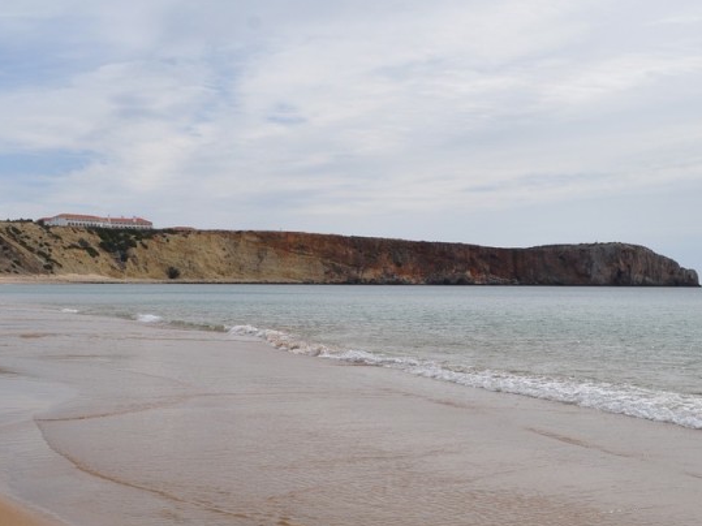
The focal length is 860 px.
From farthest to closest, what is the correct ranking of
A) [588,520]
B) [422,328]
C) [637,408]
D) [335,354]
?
[422,328]
[335,354]
[637,408]
[588,520]

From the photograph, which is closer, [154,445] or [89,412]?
[154,445]

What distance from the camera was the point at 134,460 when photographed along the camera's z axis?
24.2 ft

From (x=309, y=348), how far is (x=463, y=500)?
15.3m

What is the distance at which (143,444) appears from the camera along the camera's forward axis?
809 centimetres

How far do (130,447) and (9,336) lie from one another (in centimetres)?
1566

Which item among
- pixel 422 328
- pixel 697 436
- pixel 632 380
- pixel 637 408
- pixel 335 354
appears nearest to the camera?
pixel 697 436

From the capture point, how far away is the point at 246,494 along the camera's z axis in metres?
6.25

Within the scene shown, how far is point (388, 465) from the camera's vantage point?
7.45m

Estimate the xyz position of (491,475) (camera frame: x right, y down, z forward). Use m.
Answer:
(1.18, 1.79, 7.17)

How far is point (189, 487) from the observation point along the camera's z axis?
6.40 metres

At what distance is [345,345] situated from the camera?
2341 cm

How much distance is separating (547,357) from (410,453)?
1338 cm

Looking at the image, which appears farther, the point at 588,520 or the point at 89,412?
the point at 89,412

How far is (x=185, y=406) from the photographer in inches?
418

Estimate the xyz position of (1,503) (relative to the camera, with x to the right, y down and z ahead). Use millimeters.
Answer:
(-2363, 1628, 5699)

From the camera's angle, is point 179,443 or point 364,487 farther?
point 179,443

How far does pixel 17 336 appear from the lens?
22.2 meters

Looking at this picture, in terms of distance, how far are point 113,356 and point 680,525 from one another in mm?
13881

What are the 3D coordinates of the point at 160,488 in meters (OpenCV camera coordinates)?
(-1.43, 1.70, 6.34)

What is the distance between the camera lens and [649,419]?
36.3ft

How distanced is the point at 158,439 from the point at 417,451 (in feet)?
8.35

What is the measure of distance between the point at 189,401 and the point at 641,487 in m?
6.10
